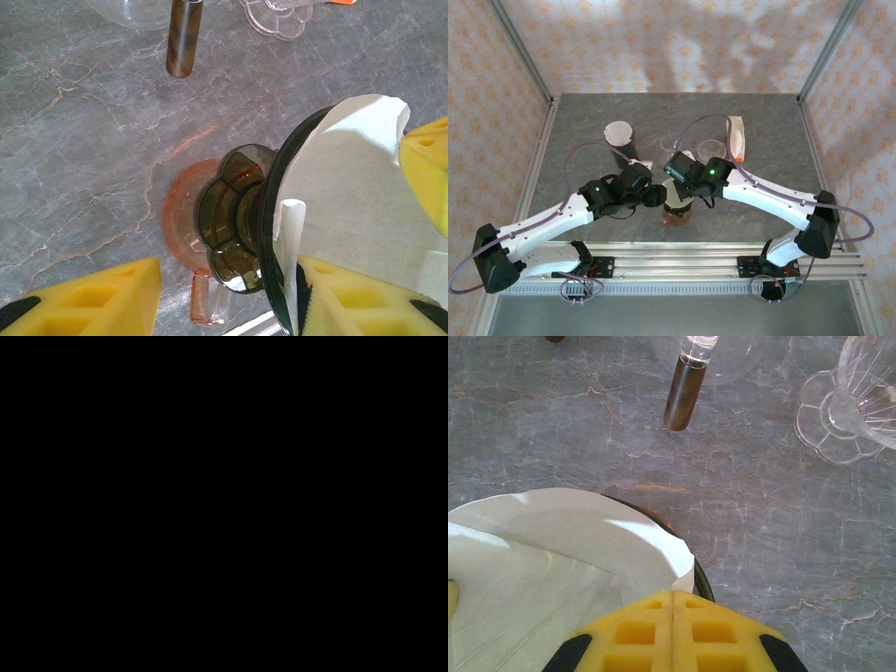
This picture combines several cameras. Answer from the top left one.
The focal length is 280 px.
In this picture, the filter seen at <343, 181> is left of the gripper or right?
right
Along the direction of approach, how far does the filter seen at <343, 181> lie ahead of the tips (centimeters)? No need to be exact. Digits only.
5
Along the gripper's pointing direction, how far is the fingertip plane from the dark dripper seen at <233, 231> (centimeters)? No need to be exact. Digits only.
6
